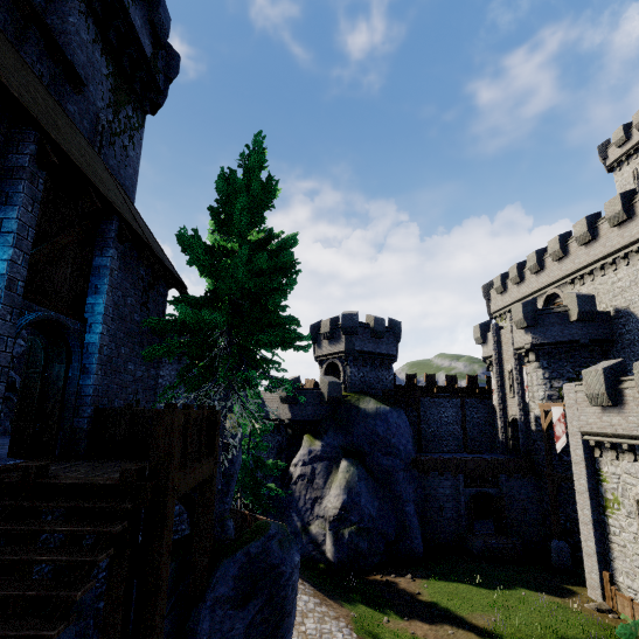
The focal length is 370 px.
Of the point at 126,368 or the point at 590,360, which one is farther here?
the point at 590,360

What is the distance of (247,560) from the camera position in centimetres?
820

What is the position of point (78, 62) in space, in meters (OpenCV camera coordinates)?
(-8.64, -9.17, 13.37)

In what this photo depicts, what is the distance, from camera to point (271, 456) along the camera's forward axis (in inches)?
1285

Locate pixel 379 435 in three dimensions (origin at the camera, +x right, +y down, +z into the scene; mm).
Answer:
(4402, 8682, 27744)

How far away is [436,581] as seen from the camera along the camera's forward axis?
2032 cm

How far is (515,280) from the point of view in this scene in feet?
123

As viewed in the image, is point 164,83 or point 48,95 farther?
point 164,83

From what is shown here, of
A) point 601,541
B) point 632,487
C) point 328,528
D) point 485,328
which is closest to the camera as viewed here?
point 632,487

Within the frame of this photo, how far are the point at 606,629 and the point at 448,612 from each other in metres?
6.60

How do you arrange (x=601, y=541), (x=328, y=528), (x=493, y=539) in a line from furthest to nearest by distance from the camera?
(x=493, y=539) > (x=328, y=528) > (x=601, y=541)

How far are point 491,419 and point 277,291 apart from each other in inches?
1217

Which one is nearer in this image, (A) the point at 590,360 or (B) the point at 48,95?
(B) the point at 48,95

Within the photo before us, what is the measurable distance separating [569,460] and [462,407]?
33.1ft

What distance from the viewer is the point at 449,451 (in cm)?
3425

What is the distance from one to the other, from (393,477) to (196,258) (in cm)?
2132

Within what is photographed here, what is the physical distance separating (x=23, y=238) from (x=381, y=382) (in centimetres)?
3002

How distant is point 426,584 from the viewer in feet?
65.1

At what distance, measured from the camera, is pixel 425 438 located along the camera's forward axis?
34.4 metres

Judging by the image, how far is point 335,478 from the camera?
82.9 ft

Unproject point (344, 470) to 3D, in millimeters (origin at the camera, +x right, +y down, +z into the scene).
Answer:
(1645, 10323, 25202)

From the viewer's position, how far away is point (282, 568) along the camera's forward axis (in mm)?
8795

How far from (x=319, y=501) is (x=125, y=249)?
68.1ft
